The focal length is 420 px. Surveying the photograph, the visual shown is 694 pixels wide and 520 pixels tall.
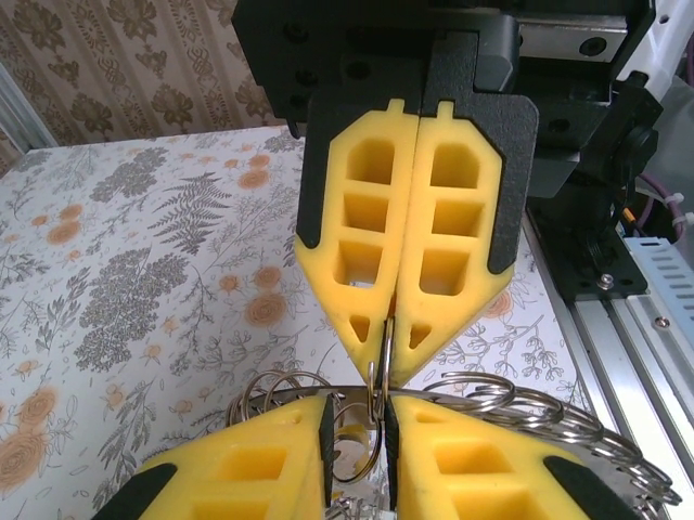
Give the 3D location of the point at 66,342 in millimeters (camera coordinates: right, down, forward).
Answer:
(-267, 77, 393)

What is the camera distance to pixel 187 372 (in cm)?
35.7

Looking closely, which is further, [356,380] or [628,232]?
[628,232]

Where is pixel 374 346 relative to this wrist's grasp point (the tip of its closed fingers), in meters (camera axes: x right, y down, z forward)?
(0.004, -0.015, 0.002)

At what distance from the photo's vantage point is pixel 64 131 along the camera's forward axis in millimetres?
720

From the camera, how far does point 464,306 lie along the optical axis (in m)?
0.094

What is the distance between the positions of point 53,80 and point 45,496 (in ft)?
2.054

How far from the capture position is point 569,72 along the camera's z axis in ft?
0.373

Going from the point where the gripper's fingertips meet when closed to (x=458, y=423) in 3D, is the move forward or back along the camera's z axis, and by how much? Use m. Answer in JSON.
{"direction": "back", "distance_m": 0.019}

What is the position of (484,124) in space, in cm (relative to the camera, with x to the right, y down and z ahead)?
(3.0, -3.0, 9.3)

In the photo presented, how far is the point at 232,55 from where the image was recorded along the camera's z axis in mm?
618

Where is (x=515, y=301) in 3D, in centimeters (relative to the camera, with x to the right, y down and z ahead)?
(14.5, 3.6, 37.0)

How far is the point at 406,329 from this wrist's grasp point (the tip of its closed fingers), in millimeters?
22

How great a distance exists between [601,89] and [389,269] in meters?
0.081

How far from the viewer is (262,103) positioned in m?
0.673

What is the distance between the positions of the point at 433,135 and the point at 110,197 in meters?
0.572

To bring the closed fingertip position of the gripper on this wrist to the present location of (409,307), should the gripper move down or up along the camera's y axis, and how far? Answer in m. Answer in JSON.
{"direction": "up", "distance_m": 0.024}

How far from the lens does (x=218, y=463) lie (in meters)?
0.065

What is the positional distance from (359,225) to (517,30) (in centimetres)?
5.9

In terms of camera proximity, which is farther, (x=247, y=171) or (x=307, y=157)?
(x=247, y=171)

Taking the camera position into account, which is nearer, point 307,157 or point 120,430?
point 307,157

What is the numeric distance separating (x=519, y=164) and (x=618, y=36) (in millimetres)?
44

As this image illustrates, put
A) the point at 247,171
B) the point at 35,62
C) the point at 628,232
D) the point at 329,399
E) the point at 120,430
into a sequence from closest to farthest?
the point at 329,399 → the point at 120,430 → the point at 628,232 → the point at 247,171 → the point at 35,62

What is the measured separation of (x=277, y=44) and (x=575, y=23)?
74mm

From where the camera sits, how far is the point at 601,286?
36.0cm

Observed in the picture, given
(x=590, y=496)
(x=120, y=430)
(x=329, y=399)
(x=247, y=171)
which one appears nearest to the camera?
(x=590, y=496)

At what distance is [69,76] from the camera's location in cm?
64.9
